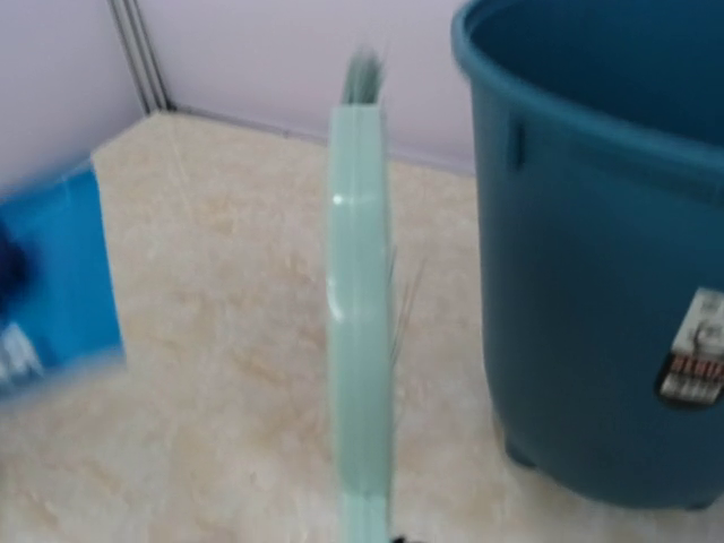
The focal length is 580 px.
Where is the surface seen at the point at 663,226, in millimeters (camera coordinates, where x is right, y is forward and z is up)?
(97, 169, 14)

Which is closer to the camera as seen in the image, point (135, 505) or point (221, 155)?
point (135, 505)

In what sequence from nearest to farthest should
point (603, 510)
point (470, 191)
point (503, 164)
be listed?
point (503, 164), point (603, 510), point (470, 191)

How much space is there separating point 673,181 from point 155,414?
0.402m

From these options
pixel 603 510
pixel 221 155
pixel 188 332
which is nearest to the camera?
pixel 603 510

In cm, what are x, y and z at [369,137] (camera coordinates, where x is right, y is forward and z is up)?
(0.2, 10.2, 2.4)

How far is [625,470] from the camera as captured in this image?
10.74 inches

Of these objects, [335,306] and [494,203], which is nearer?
[335,306]

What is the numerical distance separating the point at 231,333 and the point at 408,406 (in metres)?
0.173

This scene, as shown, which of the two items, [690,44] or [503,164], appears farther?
[690,44]

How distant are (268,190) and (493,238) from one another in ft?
1.435

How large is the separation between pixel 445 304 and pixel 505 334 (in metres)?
0.204

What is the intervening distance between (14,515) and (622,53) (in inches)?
20.66

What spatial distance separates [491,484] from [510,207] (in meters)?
0.214

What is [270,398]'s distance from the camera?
0.437m

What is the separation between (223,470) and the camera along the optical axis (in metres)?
0.393

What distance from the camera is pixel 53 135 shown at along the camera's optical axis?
789 millimetres

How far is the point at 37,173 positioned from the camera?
78.5cm

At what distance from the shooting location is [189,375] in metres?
0.464

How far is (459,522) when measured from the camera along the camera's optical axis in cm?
34.6

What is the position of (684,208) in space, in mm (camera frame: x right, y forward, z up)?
(99, 159, 19)

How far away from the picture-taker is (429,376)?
436 mm

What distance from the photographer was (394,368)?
44.6cm
